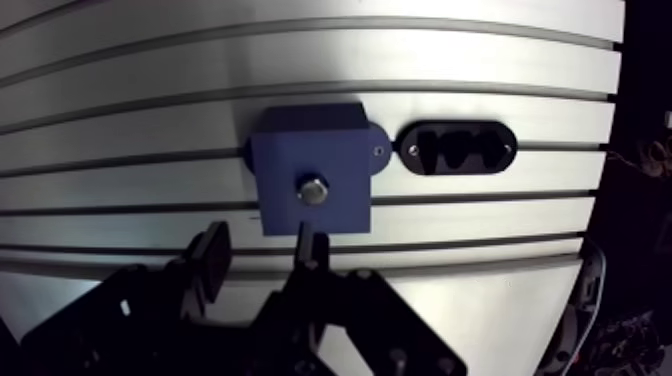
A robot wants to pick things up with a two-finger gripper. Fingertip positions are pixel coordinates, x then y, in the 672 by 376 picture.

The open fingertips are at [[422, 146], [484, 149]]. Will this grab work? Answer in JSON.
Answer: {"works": false, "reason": "too_narrow"}

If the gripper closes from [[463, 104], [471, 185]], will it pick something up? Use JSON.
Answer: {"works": true}

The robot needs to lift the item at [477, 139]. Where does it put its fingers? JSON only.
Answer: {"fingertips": [[457, 116], [461, 176]]}

